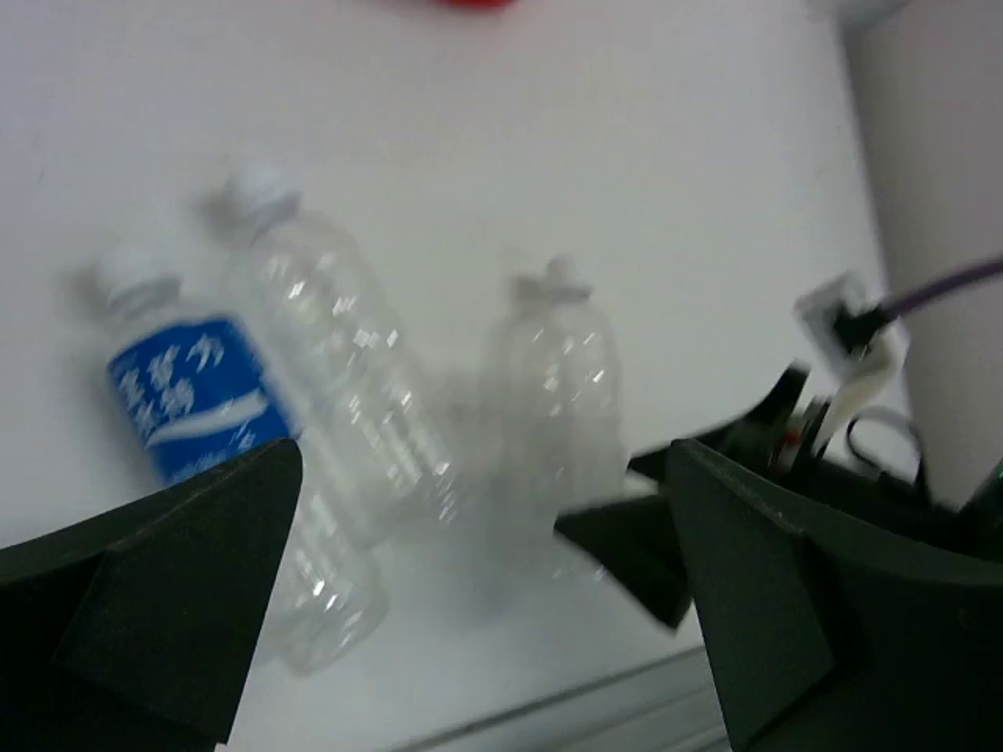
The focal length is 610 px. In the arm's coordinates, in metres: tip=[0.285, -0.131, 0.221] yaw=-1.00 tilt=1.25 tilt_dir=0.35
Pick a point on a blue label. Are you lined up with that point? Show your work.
Blue label: at (185, 392)
Where the gripper would land, going straight down: (274, 517)
Gap right in the image ≈ -0.055 m
Gap up in the image ≈ 0.045 m
Image right, in the arm's axes = (cos(yaw), sin(yaw)) = (cos(-1.00), sin(-1.00)) = (0.540, -0.841)
Image up, in the arm's axes = (-sin(yaw), cos(yaw)) = (0.841, 0.540)
Move = gap right · image right + gap up · image up = -0.055 · (0.540, -0.841) + 0.045 · (0.841, 0.540) = (0.008, 0.071) m
New position = tip + move = (0.285, -0.131) + (0.008, 0.071) = (0.293, -0.060) m
Distance to move = √(0.008² + 0.071²) = 0.071 m
Lined up (within 0.02 m)? 0.071 ≥ 0.02, so no
